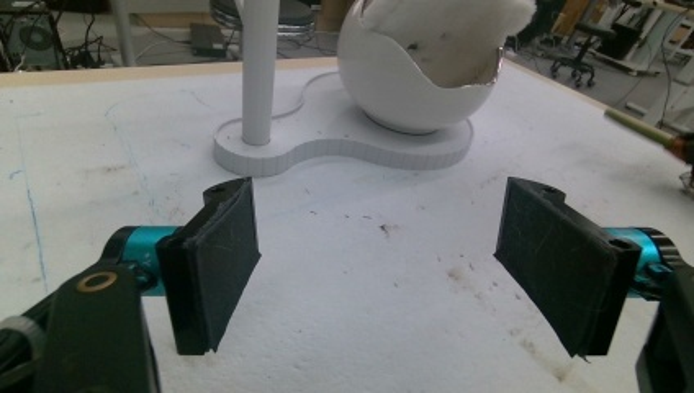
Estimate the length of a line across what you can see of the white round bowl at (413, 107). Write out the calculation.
Physical size ≈ 12.5 cm
Edge pixels: (337, 50), (484, 102)
Apparent size = sqrt((484 - 337)^2 + (102 - 50)^2) = 156 px
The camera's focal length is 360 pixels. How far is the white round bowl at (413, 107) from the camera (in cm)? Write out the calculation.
Distance from the camera = focal length * physical size / apparent size = 360 * 12.5 / 156 = 28.8 cm
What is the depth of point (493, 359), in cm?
17.5
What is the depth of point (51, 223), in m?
0.186
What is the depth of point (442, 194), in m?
0.277
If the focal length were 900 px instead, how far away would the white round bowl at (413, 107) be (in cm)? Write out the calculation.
Distance from the camera = focal length * physical size / apparent size = 900 * 12.5 / 156 = 72.1 cm
